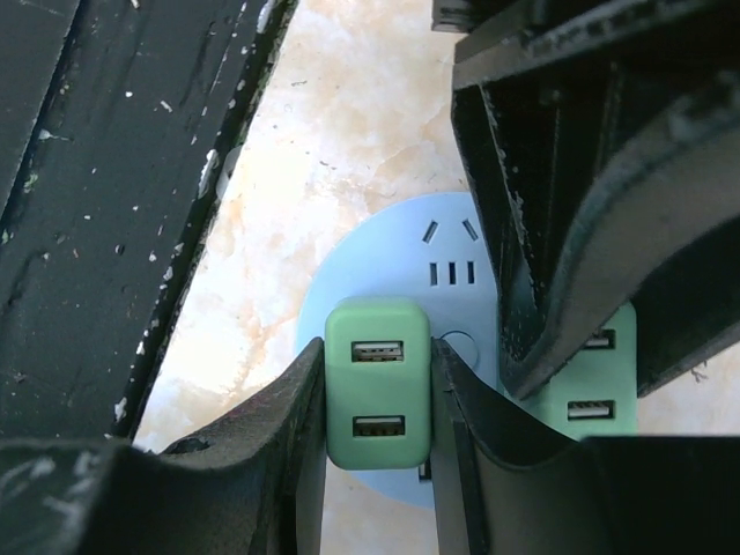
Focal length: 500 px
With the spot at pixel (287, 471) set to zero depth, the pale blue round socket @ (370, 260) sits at 7.8 cm.
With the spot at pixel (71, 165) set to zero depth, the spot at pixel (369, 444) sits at -7.0 cm.
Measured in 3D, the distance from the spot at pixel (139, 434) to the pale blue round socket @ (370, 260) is 11.3 cm.
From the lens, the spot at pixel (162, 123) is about 18.9 cm away.
